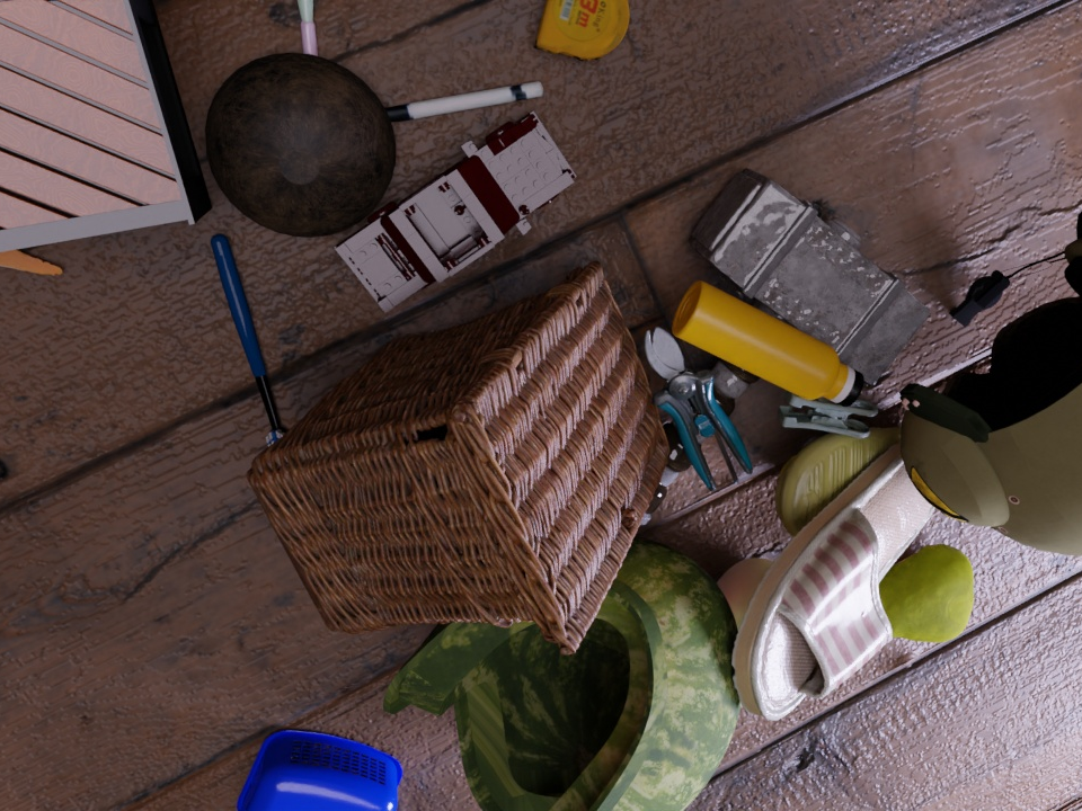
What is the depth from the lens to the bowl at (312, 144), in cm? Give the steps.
Edges: (206, 144), (396, 144)
Real size across the line of sight ≈ 12.5 cm
Size in pixels = 396 - 206 = 190 px
Focal length ≈ 1030 px
Distance from the camera = focal length × real size / size in pixels = 1030 × 12.5 / 190 = 67.8 cm
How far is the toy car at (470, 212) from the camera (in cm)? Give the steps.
Edges: (365, 289), (554, 142)
Real size across the line of sight ≈ 16.8 cm
Size in pixels = √((554 - 365)² + (289 - 142)²) = 239 px
Distance from the camera = focal length × real size / size in pixels = 1030 × 16.8 / 239 = 72.4 cm
